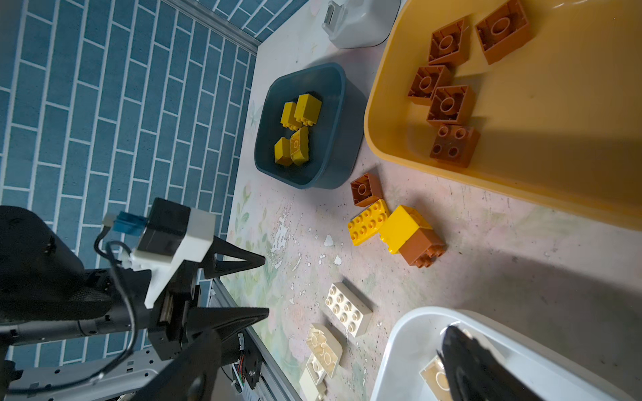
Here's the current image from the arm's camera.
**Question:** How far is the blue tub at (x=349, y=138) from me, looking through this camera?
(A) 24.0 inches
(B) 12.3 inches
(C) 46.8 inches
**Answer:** (B)

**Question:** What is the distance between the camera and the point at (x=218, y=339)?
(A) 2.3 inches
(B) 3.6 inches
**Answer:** (B)

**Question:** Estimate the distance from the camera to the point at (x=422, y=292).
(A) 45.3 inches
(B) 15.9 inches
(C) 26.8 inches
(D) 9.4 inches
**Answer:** (D)

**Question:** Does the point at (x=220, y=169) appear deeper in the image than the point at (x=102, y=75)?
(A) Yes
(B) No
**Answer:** (A)

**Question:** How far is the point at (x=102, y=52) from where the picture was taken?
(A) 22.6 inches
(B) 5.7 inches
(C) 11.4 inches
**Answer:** (A)

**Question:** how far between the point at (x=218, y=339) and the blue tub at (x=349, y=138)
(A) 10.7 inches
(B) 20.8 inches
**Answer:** (A)

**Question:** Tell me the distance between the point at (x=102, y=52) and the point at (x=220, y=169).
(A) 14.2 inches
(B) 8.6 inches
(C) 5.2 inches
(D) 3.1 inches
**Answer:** (A)

